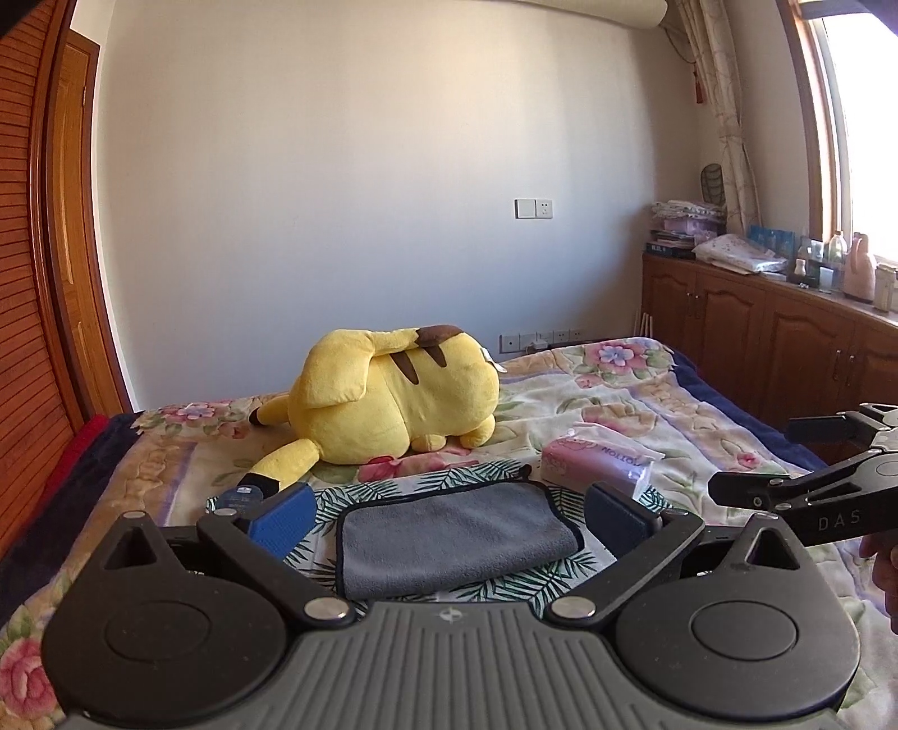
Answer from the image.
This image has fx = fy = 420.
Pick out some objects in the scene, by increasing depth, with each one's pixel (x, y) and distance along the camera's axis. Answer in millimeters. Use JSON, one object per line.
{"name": "leaf print cloth", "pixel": [315, 557], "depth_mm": 487}
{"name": "gray towel", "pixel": [444, 539], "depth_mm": 506}
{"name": "pink tissue pack", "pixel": [574, 463], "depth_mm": 580}
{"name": "yellow plush toy", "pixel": [357, 397], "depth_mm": 676}
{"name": "floral blanket", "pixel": [183, 457], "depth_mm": 690}
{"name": "white plastic bag", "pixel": [732, 252], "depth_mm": 1324}
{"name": "wooden cabinet", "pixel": [729, 315], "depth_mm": 1346}
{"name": "purple storage box", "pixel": [690, 226], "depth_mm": 1520}

